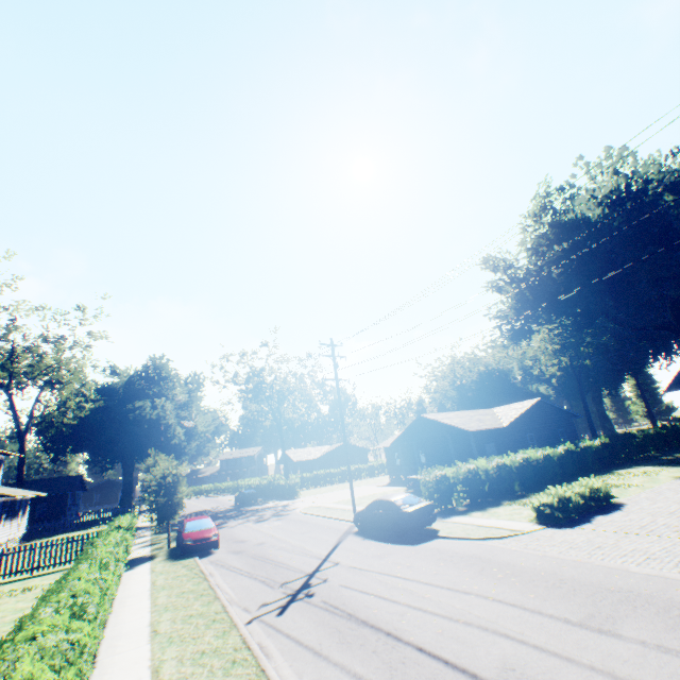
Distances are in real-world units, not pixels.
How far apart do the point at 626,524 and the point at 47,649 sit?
17.1m

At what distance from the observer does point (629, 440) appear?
32.0m

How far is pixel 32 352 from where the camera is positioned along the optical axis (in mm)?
40469

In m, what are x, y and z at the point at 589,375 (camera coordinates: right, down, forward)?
(46.05, 6.58, 62.84)

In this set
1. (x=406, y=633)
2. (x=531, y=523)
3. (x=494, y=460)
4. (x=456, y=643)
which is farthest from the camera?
(x=494, y=460)

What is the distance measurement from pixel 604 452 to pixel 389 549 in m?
25.9

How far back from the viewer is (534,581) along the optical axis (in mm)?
8984

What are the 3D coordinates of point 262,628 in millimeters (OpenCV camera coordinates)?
(-1959, 7338, 8648)

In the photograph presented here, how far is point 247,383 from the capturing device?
50.7 metres

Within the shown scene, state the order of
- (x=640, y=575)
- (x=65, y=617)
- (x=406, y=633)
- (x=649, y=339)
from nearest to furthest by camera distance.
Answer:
(x=65, y=617), (x=406, y=633), (x=640, y=575), (x=649, y=339)

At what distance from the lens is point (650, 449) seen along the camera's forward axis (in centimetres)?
3356

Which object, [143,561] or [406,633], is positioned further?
[143,561]

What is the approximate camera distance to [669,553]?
30.9 ft

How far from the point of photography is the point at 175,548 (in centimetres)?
2000

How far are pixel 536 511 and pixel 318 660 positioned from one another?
39.2ft

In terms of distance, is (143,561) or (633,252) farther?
(633,252)

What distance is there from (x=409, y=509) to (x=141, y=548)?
58.4ft

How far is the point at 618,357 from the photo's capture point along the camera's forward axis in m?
67.7

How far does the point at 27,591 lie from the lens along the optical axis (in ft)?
51.3

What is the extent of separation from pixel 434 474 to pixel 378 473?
142 feet

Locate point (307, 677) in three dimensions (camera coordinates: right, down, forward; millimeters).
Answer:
(-611, 6364, 6414)

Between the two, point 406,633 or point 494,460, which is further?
point 494,460

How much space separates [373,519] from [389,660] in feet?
36.1
